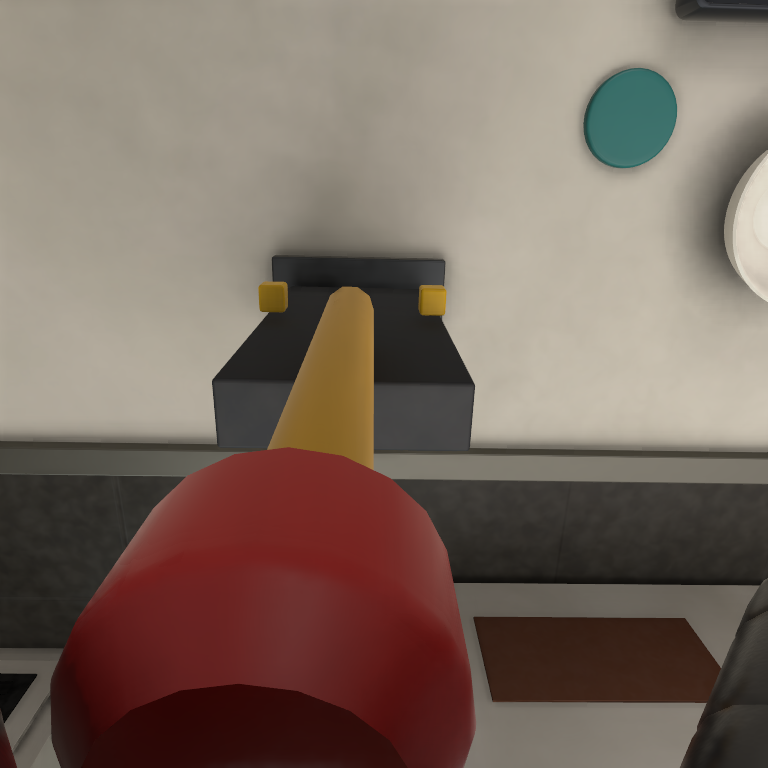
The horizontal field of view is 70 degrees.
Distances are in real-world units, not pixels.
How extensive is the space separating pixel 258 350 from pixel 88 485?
1376mm

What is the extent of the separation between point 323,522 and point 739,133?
0.542 m

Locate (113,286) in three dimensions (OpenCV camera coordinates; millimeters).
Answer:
(-242, -87, 489)

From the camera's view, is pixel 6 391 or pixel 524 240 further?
pixel 6 391

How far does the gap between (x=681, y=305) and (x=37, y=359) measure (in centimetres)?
59.9

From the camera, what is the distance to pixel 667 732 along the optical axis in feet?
3.597

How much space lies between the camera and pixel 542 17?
16.71 inches

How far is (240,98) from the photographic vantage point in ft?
1.443

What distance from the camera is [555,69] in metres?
0.437

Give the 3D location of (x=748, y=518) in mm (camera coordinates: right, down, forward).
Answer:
(1002, 370, 1504)

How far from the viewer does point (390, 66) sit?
0.434 metres

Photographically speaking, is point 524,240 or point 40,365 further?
point 40,365

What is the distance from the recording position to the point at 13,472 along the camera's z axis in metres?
0.533

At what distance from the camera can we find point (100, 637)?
5.8cm

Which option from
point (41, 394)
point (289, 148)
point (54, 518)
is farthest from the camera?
point (54, 518)

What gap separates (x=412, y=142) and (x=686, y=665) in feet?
4.381

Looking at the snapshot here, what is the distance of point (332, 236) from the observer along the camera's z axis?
18.79 inches

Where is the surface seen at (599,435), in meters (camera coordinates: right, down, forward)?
(0.215, 0.051, 0.547)

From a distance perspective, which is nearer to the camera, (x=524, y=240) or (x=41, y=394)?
(x=524, y=240)

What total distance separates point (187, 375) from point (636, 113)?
0.449 m

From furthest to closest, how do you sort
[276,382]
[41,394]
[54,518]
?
[54,518] > [41,394] > [276,382]

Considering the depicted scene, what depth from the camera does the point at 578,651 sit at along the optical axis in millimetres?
1278

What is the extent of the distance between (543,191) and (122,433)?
1.484 ft
